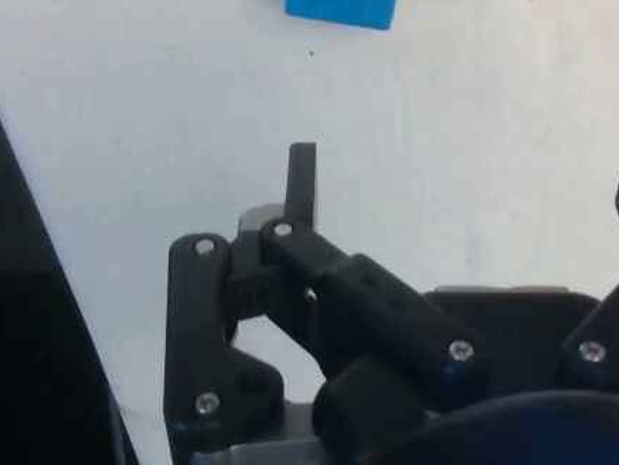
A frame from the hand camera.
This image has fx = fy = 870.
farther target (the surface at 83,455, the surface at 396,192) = the surface at 83,455
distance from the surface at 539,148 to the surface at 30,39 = 11.0 inches
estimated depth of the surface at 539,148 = 19.3 inches
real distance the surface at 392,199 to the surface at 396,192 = 0.2 inches
